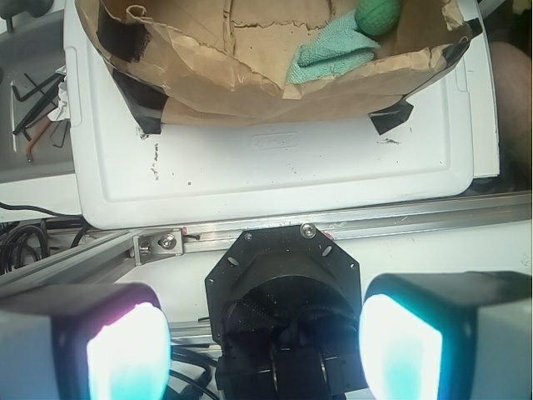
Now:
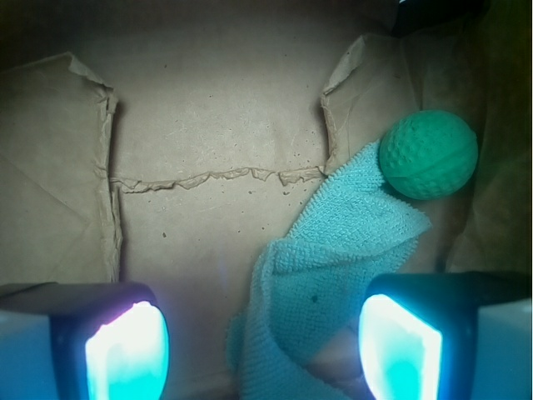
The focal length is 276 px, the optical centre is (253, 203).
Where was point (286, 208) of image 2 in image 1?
[308, 40]
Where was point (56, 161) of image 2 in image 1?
[205, 11]
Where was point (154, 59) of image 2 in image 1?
out of view
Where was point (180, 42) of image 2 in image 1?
out of view
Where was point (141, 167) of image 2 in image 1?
[243, 16]
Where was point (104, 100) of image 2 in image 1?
out of view
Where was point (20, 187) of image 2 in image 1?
[188, 22]
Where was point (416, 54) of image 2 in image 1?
out of view
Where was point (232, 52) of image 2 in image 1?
out of view
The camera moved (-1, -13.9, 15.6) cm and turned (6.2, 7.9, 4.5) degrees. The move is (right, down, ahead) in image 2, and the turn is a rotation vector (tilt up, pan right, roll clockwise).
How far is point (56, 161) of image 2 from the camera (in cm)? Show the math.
Same point in image 1: (205, 11)
Lens distortion: too large to triangulate
Depth ≈ 11.9 cm
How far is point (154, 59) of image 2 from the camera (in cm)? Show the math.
Same point in image 1: out of view, so can't triangulate
Depth ≈ 12.7 cm
